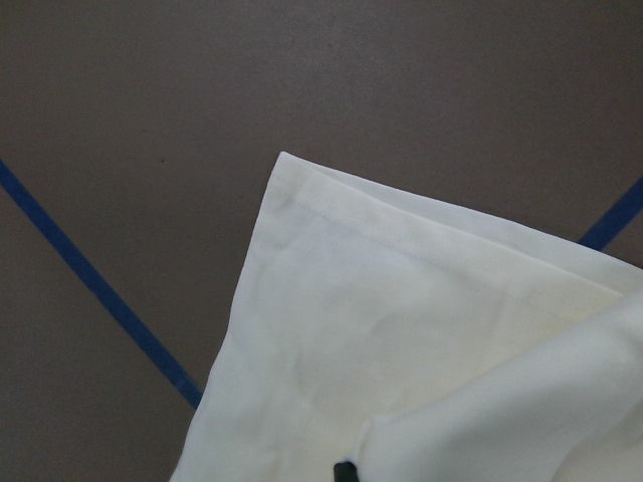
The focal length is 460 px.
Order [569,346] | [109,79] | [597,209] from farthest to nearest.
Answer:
[109,79] > [597,209] > [569,346]

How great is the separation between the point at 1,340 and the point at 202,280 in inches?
4.90

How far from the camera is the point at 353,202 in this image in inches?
8.85

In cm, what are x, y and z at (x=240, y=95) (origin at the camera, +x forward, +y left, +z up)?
(24.7, 4.4, 7.6)

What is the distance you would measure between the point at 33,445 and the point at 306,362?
16.1 centimetres

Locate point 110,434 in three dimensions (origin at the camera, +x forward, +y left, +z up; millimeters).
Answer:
(241, 111, -101)

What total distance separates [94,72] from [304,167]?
14.0cm

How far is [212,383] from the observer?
22.7cm

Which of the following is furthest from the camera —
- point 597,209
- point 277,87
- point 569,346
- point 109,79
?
point 109,79

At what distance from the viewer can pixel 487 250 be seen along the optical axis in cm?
20.5

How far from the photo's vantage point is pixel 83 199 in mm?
259

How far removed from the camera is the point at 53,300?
256mm

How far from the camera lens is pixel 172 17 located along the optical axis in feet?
0.853

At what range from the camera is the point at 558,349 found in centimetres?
18.2

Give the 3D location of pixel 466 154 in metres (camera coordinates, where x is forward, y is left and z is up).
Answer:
(0.221, -0.068, 0.041)

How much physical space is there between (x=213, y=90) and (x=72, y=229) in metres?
0.110

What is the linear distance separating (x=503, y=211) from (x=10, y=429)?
0.282m

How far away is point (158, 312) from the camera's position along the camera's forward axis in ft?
0.798

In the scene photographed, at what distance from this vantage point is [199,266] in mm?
242

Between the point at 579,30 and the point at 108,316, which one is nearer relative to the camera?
the point at 579,30

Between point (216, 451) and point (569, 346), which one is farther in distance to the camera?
point (216, 451)

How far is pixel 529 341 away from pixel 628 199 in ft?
0.257

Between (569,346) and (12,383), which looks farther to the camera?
(12,383)
